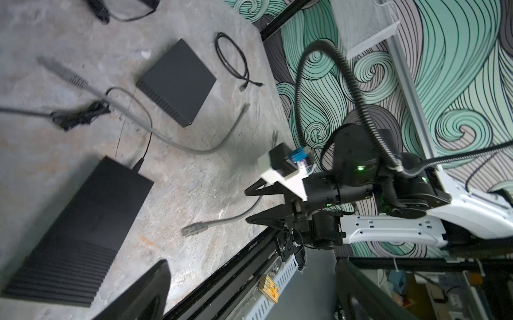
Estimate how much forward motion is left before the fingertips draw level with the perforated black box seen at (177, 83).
0.307 m
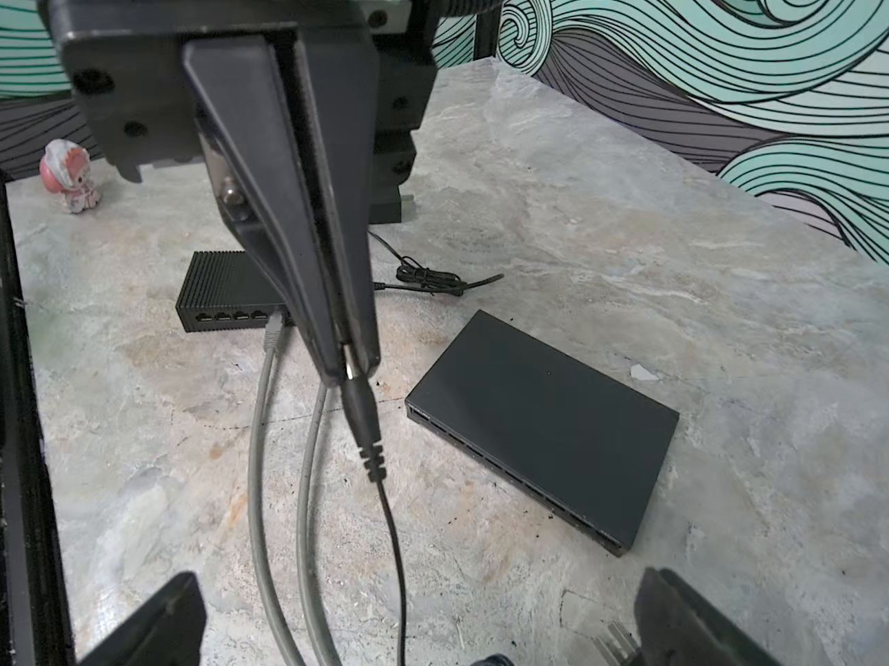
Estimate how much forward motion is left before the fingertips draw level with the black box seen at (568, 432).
0.183 m
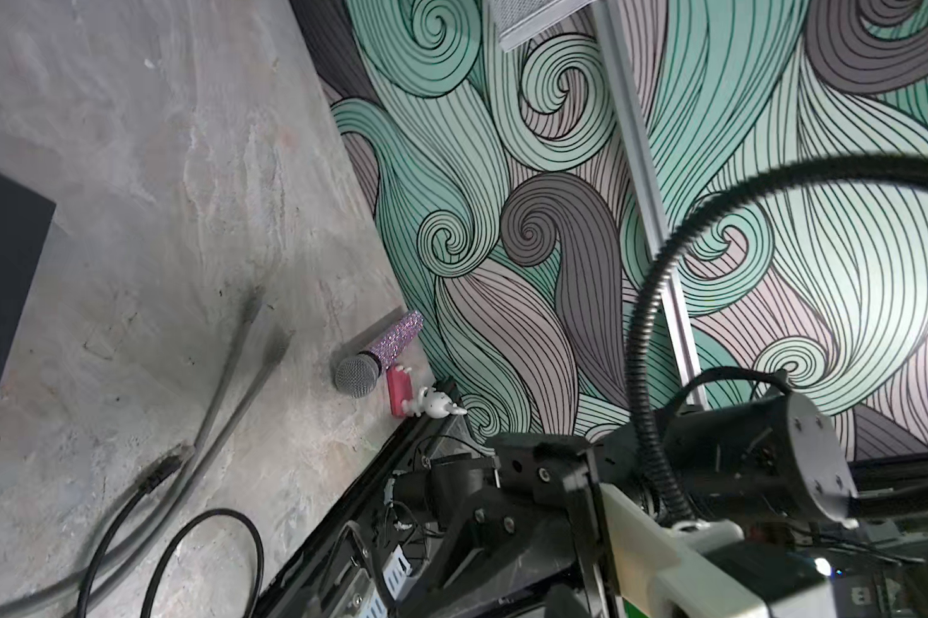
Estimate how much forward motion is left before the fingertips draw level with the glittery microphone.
0.395 m
